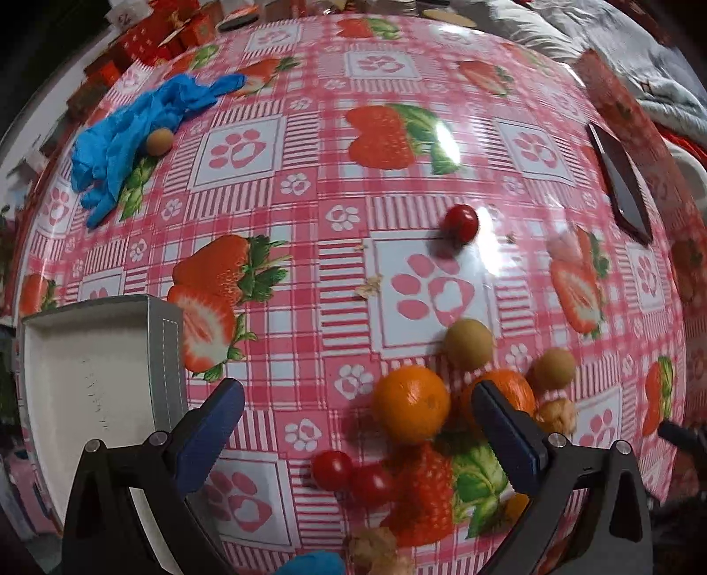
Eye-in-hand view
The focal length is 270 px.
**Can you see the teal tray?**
No

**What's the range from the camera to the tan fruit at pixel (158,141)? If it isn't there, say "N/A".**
Seen from the camera, the tan fruit at pixel (158,141) lies at a depth of 6 inches.

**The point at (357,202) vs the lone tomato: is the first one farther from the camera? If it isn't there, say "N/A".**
Yes

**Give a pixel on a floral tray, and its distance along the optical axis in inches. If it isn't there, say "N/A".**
N/A

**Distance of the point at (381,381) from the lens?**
The estimated depth of the point at (381,381) from the camera is 5 inches.

